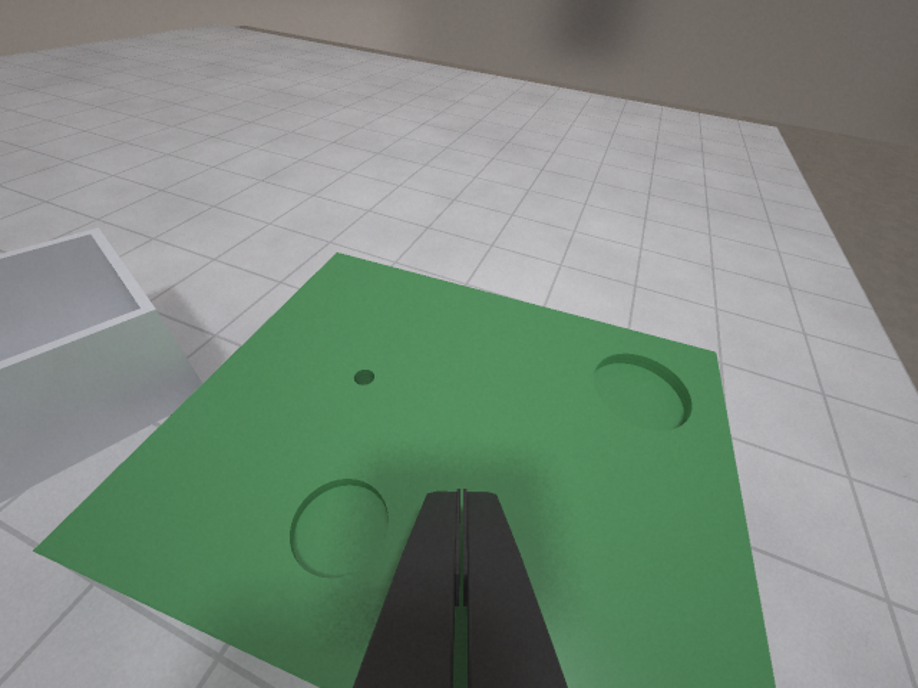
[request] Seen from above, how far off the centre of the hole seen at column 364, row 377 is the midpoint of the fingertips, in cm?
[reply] 6
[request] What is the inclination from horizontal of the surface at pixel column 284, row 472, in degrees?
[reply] 0
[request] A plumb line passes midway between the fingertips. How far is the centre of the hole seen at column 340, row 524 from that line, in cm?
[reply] 3
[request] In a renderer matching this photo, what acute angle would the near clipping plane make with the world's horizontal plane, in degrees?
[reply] 44
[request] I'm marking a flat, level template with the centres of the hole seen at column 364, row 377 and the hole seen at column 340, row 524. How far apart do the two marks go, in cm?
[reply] 5
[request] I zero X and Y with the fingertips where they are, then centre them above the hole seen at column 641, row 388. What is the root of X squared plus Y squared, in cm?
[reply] 8
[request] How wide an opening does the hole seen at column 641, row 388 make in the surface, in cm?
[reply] 3
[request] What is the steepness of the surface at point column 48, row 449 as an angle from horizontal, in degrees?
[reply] 90
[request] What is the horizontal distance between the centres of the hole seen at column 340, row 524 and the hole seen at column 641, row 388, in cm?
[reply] 10
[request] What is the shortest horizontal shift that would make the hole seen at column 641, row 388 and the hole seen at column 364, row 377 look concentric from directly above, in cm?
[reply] 9
